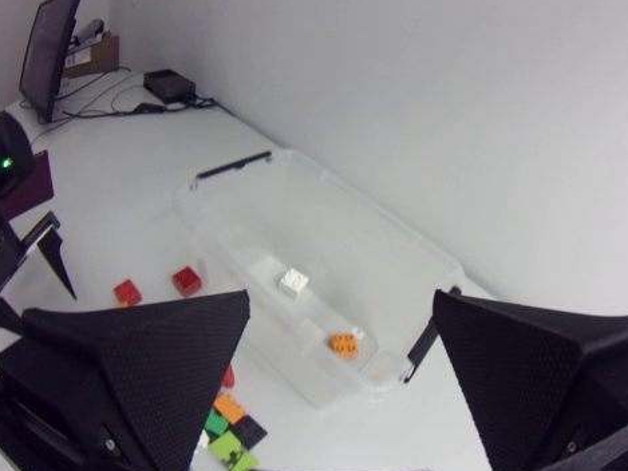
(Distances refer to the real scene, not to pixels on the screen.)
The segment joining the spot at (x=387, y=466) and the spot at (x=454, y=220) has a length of 45.1 centimeters.
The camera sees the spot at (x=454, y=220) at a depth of 54.7 centimeters.
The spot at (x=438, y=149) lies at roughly 51.2 centimeters from the camera.
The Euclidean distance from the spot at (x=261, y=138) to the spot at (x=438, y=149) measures 46.9 centimeters.
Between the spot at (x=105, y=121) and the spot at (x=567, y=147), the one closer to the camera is the spot at (x=567, y=147).
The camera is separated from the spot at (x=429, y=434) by 31.8 centimeters.
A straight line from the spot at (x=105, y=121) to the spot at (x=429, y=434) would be 104.9 centimeters long.
